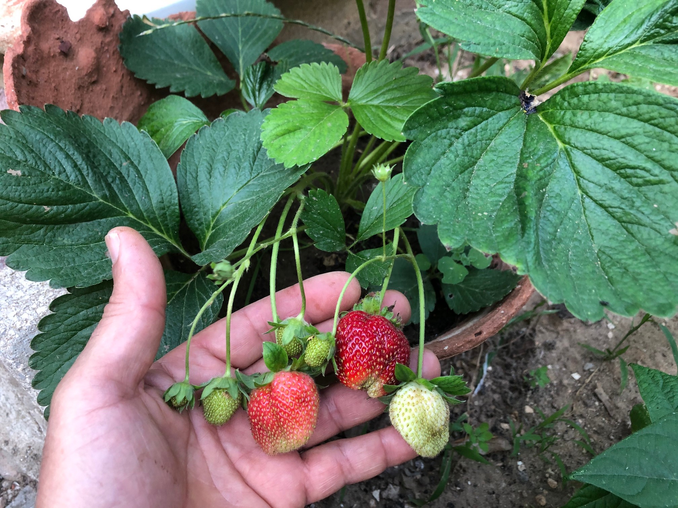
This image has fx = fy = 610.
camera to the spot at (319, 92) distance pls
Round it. roughly 28 cm
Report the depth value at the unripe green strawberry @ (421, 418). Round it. roughly 24 cm
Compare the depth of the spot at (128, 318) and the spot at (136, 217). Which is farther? the spot at (136, 217)
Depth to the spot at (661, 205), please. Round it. roughly 21 cm
